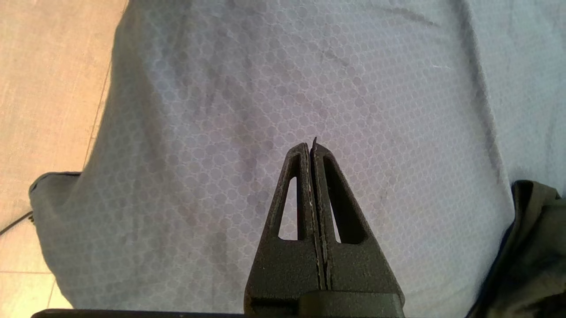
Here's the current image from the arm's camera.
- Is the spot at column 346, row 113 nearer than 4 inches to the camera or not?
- No.
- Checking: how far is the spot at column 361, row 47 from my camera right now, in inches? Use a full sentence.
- The distance between the lens and the spot at column 361, row 47 is 8.5 inches.
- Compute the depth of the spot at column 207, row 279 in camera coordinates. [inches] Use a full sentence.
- From where the picture was taken, the spot at column 207, row 279 is about 7.2 inches away.
